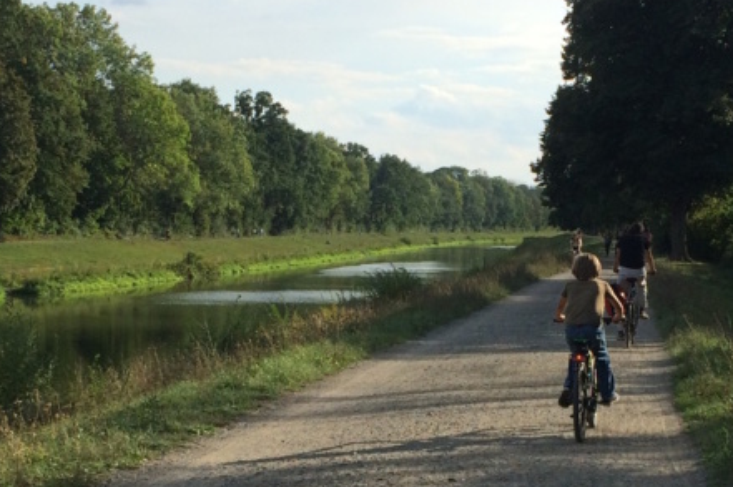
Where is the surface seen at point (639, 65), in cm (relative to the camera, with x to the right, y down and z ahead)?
(923, -602, 4015)

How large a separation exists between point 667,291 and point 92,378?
15.6 m

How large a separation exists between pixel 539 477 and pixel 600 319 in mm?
2571

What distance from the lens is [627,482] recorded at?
369 inches

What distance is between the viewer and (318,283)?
61734 millimetres

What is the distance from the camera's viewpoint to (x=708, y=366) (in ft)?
49.8

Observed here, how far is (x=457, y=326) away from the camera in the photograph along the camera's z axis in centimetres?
2418

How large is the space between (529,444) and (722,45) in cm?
3056

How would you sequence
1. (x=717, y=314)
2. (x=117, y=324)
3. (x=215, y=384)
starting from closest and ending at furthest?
(x=215, y=384), (x=717, y=314), (x=117, y=324)

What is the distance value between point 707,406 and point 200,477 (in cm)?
584

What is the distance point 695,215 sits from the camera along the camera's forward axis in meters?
51.3

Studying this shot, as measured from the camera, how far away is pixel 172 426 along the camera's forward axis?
12.0 m

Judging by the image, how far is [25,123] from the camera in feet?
239

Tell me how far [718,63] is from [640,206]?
10022 mm

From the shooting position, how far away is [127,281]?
59.9 metres

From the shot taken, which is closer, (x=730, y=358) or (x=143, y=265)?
(x=730, y=358)

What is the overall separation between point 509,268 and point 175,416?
3056cm

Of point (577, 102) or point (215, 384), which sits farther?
point (577, 102)

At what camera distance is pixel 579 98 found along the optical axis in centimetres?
4214

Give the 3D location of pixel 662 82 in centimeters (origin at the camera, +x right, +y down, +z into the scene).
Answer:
(996, -543, 3994)

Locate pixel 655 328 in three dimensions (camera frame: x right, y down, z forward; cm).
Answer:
(562, 165, 2300)

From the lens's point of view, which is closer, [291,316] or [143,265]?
[291,316]

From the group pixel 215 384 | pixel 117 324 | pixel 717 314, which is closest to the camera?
pixel 215 384
